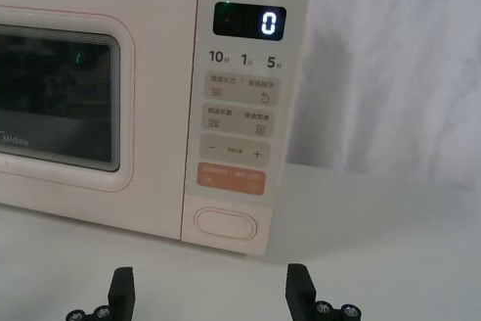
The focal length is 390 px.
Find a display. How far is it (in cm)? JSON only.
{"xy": [237, 20], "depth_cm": 28.8}
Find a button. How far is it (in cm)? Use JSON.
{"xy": [219, 222], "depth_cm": 35.4}
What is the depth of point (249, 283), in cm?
34.3
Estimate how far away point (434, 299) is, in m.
0.339
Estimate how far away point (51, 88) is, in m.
0.350
